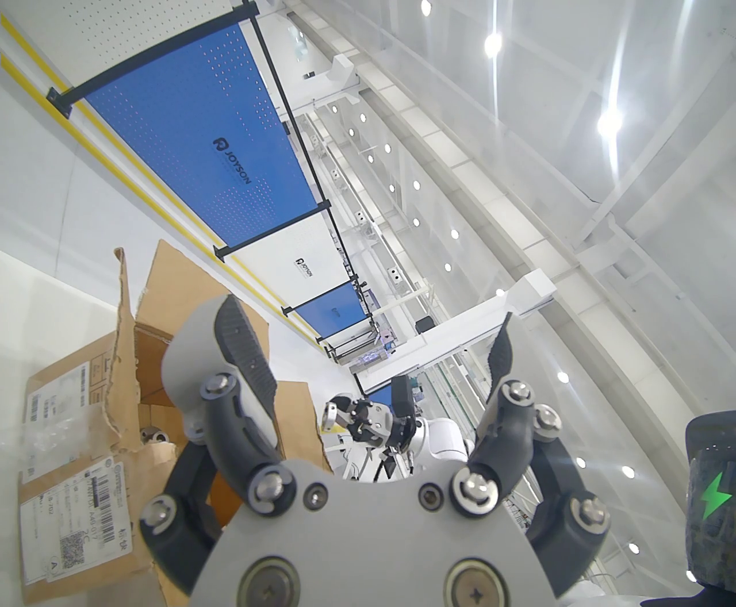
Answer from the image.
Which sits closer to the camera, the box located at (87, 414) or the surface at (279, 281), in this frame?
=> the box located at (87, 414)
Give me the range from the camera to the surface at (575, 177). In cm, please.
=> approx. 406.7 cm
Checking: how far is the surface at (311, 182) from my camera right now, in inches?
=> approx. 99.1 in
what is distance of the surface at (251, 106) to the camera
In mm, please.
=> approx. 1715 mm
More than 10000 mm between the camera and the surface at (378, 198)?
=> no
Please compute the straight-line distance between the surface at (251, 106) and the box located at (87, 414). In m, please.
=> approx. 2.077 m
